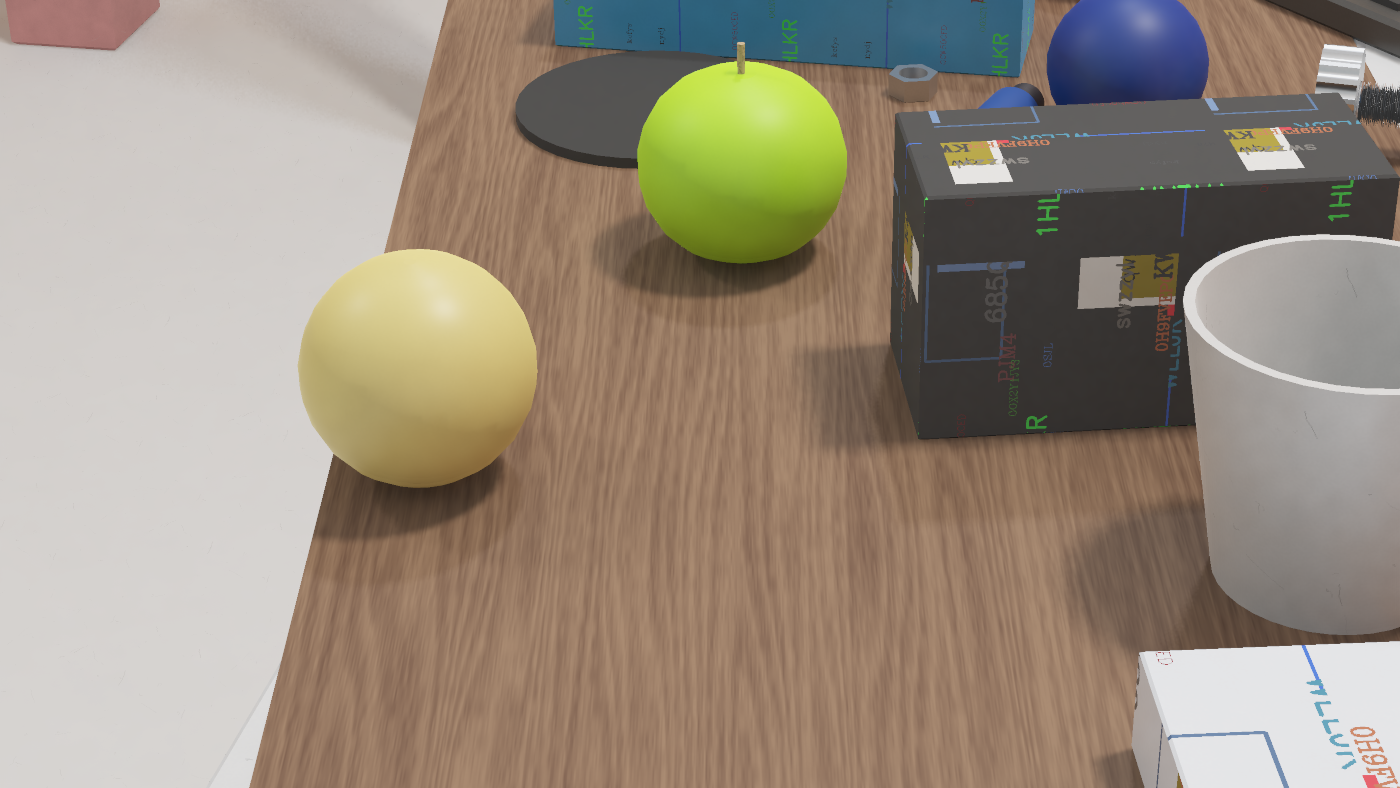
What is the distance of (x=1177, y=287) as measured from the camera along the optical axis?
74.9cm

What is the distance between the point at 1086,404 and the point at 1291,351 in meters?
0.07

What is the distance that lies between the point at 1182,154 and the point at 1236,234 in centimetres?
2.8

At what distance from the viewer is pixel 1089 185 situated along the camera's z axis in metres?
0.73

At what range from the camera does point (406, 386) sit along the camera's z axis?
2.326ft

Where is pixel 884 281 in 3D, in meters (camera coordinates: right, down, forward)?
(0.060, -0.036, 0.856)

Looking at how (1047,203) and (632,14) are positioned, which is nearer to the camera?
(1047,203)

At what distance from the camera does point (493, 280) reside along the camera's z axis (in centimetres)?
73.4

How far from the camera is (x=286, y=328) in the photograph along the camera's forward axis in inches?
83.68

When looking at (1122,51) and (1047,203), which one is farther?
(1122,51)

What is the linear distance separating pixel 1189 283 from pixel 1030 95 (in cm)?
27.1

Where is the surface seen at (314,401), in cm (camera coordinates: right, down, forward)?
(-10.6, 0.2, 72.4)

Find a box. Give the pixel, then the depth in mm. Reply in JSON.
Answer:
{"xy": [1097, 246], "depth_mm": 741}

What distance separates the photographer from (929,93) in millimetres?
981

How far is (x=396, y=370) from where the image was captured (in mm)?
709

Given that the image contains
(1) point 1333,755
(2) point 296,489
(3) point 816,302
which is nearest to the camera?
(1) point 1333,755

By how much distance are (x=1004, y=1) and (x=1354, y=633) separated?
374 mm

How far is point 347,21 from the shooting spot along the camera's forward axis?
2.70 metres
